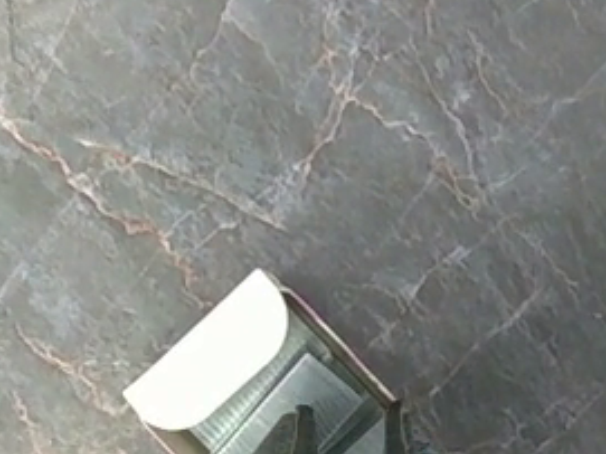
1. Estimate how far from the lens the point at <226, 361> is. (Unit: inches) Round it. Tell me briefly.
6 inches, roughly.
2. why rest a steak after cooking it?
Resting lets the juices settle so less runs out when you cut it.
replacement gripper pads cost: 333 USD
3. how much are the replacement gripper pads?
333 USD
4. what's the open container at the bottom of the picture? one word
Box
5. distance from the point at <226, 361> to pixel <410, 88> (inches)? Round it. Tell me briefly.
~2 inches
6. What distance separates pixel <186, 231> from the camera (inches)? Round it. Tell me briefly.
Around 6 inches.
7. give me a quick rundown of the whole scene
An open box with a white flap sits at the bottom of the frame, with ridged silver-grey pieces inside that look like staple strips. Dark gripper tips show at the bottom edge. The rest of the view is bare grey veined surface.
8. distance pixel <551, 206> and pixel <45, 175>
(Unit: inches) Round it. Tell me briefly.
roughly 3 inches
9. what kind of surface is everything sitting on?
It's a grey marble-look surface with white and rusty brown veins.
